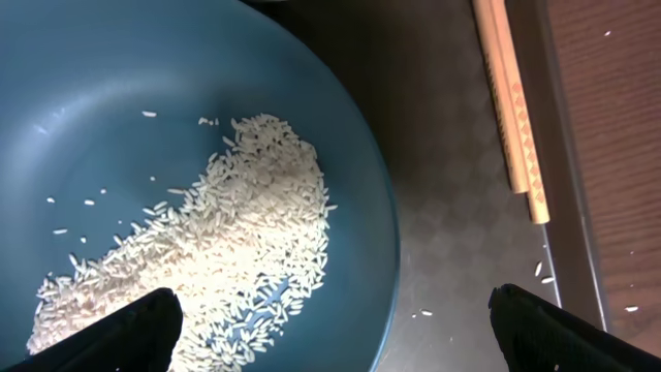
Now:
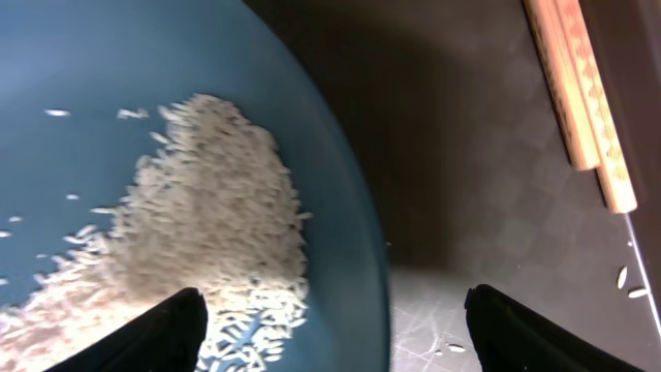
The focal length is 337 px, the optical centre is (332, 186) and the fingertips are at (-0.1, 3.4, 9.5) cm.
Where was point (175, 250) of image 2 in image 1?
[233, 225]
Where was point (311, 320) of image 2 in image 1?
[326, 284]
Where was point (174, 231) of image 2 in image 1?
[232, 211]
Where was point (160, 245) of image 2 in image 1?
[222, 220]
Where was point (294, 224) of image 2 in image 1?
[323, 213]
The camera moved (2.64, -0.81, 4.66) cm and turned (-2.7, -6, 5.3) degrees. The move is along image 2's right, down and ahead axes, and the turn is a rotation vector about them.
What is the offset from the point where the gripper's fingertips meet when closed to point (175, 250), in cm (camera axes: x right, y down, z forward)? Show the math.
Same point in image 1: (233, 225)
Lens distortion: small
Corrected for the turn = (233, 225) rotated by (2.7, 6, -5.3) degrees = (274, 215)
Shift in x = 274 - 175 = 99 px
Pixels from centre = 274 - 332 = -58 px
Depth = (focal length * move right - pixels from centre * move ahead) / shift = (337 * 2.64 - (-58) * 4.66) / 99 = (889.68 - (-270.28)) / 99 = 1159.96 / 99 = 11.7 cm
Right of the camera = (x - centre x) * depth / focal length = (175 - 332) * 11.7 / 337 = -5.5 cm
Down from the camera = (y - centre y) * depth / focal length = (250 - 186) * 11.7 / 337 = 2.2 cm
Offset = (right, down, depth) - fingertips = (-5.5, 2.2, 11.7) - (-0.1, 3.4, 9.5) = (-5.4, -1.2, 2.2) cm
Between the fingers? no
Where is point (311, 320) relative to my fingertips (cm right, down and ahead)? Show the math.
Same point in image 1: (326, 284)
Lens distortion: small
Corrected for the turn = (326, 284) rotated by (2.7, 6, -5.3) degrees = (369, 266)
Shift in x = 369 - 311 = 58 px
Pixels from centre = 369 - 332 = 37 px
Depth = (focal length * move right - pixels from centre * move ahead) / shift = (337 * 2.64 - 37 * 4.66) / 58 = (889.68 - 172.42) / 58 = 717.26 / 58 = 12.4 cm
Right of the camera = (x - centre x) * depth / focal length = (311 - 332) * 12.4 / 337 = -0.8 cm
Down from the camera = (y - centre y) * depth / focal length = (320 - 186) * 12.4 / 337 = 4.9 cm
Offset = (right, down, depth) - fingertips = (-0.8, 4.9, 12.4) - (-0.1, 3.4, 9.5) = (-0.7, 1.5, 2.9) cm
Between the fingers? no
